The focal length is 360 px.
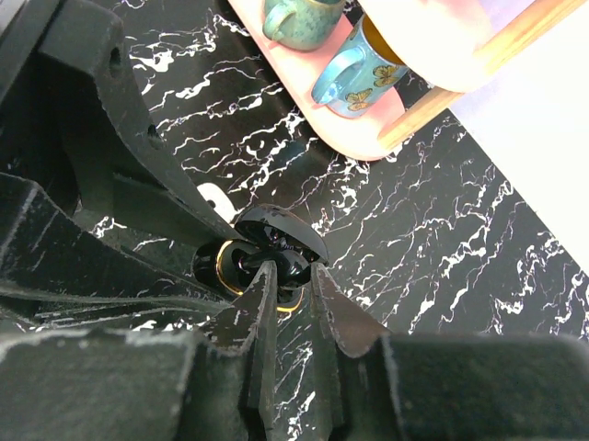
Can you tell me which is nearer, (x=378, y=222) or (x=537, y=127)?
(x=378, y=222)

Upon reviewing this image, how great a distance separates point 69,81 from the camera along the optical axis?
0.283 feet

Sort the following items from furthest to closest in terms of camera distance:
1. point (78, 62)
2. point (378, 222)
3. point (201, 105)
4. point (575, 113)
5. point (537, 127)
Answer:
point (537, 127) > point (575, 113) > point (378, 222) > point (201, 105) > point (78, 62)

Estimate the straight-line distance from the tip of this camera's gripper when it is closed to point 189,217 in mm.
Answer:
48

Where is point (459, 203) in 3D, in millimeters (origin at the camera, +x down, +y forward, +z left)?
(-35, 603, -271)

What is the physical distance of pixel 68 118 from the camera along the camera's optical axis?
0.100 meters

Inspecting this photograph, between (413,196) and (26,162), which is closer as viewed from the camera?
(26,162)

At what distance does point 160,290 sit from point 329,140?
41.1cm

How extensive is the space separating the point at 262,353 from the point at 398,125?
18.27 inches

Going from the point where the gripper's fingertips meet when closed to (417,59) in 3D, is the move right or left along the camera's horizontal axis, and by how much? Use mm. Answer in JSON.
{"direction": "right", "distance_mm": 120}

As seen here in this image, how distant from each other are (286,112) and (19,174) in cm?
44.9

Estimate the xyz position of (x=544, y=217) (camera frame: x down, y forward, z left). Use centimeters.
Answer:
(-1.4, 68.3, -47.1)

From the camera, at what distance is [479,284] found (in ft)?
1.848

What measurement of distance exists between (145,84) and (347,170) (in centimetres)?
28.8

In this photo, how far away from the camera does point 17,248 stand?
6.9 centimetres

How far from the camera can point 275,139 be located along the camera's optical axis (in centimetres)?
49.1

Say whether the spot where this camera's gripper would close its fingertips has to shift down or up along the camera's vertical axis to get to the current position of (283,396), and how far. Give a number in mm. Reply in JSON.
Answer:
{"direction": "down", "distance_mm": 168}

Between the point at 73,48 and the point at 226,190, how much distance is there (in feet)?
1.170

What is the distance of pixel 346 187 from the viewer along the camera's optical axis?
0.514 metres

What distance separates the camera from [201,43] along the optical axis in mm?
490

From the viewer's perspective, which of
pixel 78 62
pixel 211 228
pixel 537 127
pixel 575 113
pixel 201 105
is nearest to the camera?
pixel 78 62

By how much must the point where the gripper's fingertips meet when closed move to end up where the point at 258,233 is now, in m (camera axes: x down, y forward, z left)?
(-0.015, 0.004, 0.015)

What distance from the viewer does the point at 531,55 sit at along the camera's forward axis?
0.546 m

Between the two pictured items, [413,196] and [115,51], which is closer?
[115,51]

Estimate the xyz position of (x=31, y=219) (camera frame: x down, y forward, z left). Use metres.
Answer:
(-0.001, 0.072, 0.054)

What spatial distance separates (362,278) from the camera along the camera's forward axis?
47.7cm

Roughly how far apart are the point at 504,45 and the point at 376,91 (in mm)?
148
